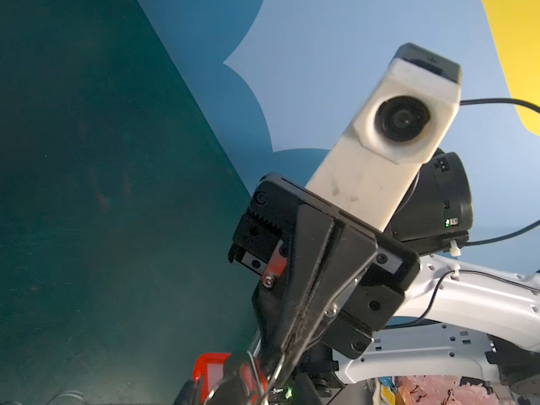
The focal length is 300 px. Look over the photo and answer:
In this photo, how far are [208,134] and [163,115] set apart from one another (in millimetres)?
119

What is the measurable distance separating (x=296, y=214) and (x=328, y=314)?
51 mm

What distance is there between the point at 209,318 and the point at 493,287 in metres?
0.368

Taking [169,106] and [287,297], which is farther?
[169,106]

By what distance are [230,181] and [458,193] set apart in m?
0.487

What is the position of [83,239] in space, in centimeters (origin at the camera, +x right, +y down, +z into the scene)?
(-23.0, 4.3, 35.4)

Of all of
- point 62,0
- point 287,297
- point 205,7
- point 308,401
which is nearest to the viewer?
point 308,401

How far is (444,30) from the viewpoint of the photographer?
1.765 feet

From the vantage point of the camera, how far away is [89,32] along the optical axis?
0.480 m

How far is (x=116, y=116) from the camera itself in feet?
1.518

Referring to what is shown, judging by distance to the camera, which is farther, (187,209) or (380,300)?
(187,209)

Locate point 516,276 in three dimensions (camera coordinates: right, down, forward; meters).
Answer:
(0.264, 0.076, 0.349)

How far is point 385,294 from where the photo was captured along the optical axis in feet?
0.537

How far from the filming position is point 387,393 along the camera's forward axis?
2.941ft

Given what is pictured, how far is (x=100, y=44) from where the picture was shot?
0.490 m

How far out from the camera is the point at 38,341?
0.919 feet

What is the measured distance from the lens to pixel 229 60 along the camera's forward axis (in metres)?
0.653

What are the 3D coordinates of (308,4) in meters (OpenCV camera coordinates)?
(0.067, -0.335, 0.579)

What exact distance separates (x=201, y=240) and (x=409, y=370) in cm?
36.3

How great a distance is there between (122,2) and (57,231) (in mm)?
455

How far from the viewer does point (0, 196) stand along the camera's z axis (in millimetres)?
298

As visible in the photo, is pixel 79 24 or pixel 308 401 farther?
pixel 79 24

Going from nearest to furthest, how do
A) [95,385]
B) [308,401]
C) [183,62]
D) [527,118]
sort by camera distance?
[308,401] < [95,385] < [527,118] < [183,62]
